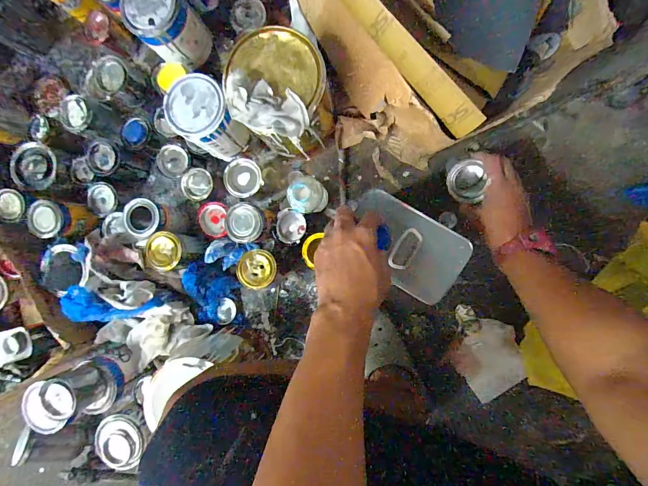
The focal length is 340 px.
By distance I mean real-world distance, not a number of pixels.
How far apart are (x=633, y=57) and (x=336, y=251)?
2.001ft

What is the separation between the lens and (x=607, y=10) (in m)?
0.513

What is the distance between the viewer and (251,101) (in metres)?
0.504

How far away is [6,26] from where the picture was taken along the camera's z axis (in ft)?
2.345

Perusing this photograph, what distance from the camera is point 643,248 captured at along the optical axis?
0.522 meters

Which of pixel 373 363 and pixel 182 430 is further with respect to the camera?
pixel 373 363

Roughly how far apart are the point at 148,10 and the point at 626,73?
808 millimetres

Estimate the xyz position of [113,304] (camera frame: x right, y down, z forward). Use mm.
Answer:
(-386, 112, 626)

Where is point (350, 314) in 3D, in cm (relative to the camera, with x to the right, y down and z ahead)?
(2.7, 7.2, 34.2)

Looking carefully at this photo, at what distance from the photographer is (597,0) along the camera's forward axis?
1.695 ft

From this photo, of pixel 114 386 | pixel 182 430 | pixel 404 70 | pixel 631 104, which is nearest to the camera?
pixel 182 430

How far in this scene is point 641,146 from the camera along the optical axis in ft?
2.020

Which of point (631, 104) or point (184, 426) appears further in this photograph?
point (631, 104)

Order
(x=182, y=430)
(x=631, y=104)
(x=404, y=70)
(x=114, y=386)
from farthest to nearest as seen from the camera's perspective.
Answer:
(x=114, y=386) > (x=631, y=104) > (x=404, y=70) > (x=182, y=430)

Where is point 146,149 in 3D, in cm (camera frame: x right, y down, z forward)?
(-36.8, -19.5, 71.0)

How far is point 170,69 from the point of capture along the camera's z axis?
1.977 feet

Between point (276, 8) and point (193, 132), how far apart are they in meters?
0.337

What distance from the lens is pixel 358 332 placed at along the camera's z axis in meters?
0.331

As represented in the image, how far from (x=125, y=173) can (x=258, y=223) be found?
32.5cm

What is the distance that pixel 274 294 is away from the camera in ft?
2.478

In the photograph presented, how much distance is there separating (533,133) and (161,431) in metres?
0.773

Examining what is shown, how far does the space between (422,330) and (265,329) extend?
33.6cm

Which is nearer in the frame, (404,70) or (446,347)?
(404,70)
